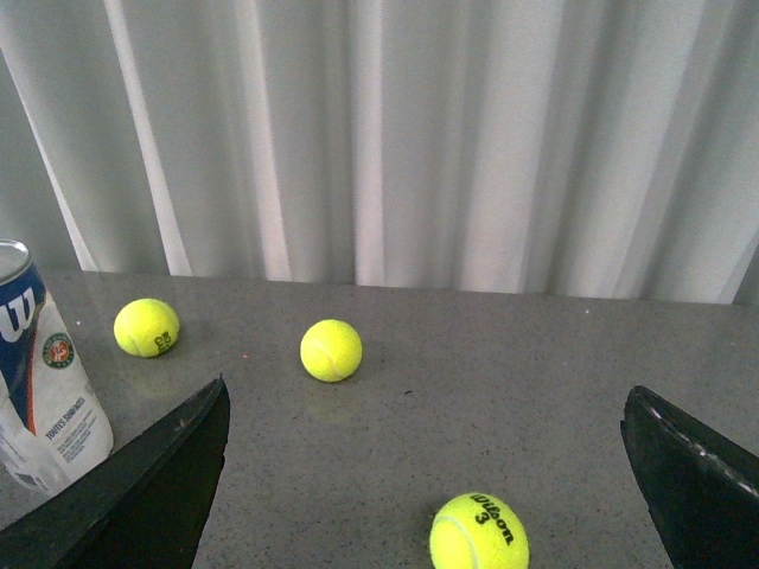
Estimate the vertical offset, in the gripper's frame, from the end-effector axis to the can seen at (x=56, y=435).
down by 209 millimetres
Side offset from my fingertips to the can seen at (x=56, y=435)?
left by 259 millimetres
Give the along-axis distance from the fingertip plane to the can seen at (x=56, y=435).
about 181 millimetres
